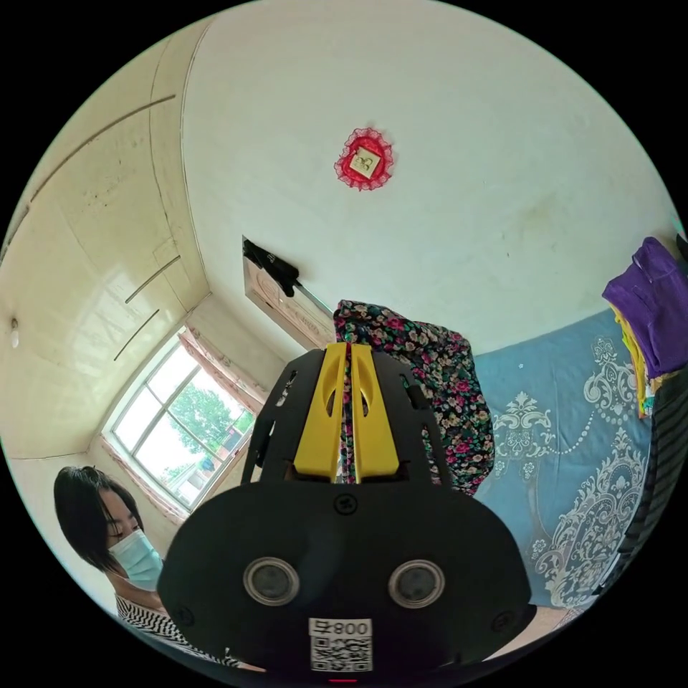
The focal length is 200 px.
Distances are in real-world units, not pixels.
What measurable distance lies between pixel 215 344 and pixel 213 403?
889 millimetres

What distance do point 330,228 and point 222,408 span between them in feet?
9.542

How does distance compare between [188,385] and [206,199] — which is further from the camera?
[188,385]

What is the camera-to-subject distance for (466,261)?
59.7cm

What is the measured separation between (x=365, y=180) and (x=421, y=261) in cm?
36.1

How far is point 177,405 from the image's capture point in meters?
2.360

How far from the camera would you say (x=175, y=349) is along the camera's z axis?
8.022 feet

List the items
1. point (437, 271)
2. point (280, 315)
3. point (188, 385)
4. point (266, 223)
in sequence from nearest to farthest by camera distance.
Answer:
point (437, 271)
point (266, 223)
point (280, 315)
point (188, 385)

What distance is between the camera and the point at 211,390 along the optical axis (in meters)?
2.596

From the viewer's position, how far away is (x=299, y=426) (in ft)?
0.230

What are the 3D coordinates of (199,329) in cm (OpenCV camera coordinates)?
(-211.6, -31.1, 244.9)

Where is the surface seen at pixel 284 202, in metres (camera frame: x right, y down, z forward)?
(-0.302, -0.720, 0.798)

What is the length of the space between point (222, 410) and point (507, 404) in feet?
10.686

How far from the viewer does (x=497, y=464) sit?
1.489ft

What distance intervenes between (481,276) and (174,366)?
143.75 inches

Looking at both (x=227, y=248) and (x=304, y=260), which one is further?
(x=227, y=248)

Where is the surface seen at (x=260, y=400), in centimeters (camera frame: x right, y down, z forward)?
(-118.1, 67.6, 258.1)

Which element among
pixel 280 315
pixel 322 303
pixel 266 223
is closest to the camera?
pixel 266 223

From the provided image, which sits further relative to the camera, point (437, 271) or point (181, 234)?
point (181, 234)

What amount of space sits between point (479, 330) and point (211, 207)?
6.326ft

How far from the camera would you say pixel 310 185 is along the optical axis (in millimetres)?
668

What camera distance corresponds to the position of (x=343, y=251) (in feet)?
2.867

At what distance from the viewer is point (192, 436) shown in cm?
238.3
